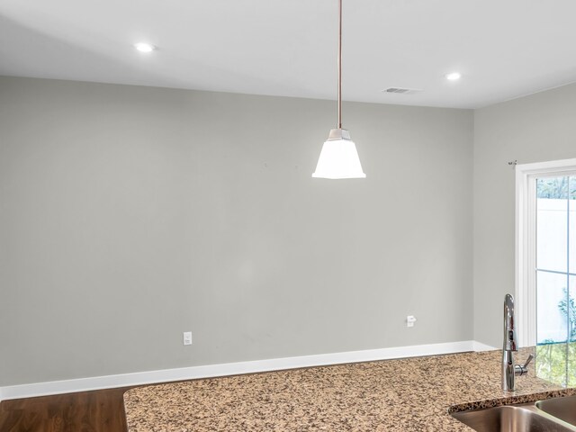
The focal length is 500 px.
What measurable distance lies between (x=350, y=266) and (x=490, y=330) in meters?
1.66

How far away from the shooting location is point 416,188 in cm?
519

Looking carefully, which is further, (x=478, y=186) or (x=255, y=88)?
(x=478, y=186)

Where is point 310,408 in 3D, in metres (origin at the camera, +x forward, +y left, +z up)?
(1.58, -0.07, -0.61)

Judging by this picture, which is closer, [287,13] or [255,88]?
[287,13]

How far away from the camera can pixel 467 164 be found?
5387mm

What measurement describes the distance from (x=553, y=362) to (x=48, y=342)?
371cm

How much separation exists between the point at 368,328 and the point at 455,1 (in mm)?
3378

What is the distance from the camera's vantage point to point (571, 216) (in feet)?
14.3

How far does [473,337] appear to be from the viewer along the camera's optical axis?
5414 mm

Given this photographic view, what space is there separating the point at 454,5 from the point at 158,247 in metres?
3.02

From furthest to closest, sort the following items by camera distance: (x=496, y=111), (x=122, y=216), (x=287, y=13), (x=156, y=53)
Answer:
(x=496, y=111) → (x=122, y=216) → (x=156, y=53) → (x=287, y=13)

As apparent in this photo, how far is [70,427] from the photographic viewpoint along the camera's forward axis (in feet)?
11.5

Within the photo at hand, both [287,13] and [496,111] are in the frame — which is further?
[496,111]

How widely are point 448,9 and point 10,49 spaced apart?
2781 millimetres

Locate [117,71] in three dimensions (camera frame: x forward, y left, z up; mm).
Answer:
(3830, 1318, 1116)

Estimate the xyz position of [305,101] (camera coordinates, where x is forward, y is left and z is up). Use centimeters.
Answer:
(482, -17, 112)

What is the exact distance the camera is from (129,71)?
3.83m

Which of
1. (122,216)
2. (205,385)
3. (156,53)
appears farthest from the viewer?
(122,216)

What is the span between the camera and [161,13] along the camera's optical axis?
2705 millimetres

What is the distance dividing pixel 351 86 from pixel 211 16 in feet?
6.09

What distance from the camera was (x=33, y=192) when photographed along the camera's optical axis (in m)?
4.05

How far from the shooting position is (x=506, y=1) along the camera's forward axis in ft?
8.23
